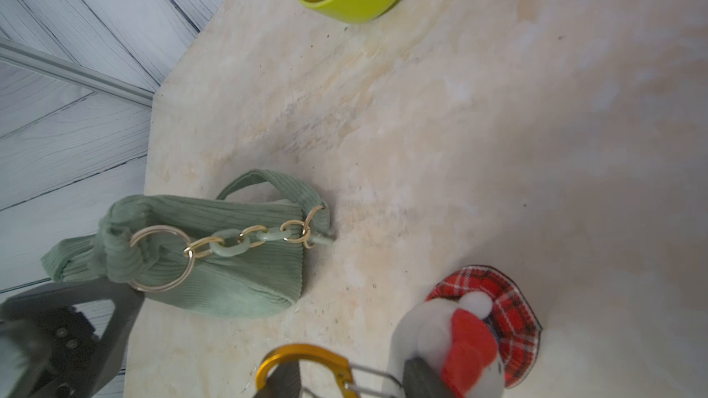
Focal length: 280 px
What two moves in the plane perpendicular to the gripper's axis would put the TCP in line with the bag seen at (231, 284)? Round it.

Left 9 centimetres / down 4 centimetres.

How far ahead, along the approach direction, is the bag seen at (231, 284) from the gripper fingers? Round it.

Around 8 centimetres.

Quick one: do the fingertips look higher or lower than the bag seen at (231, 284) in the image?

Lower.

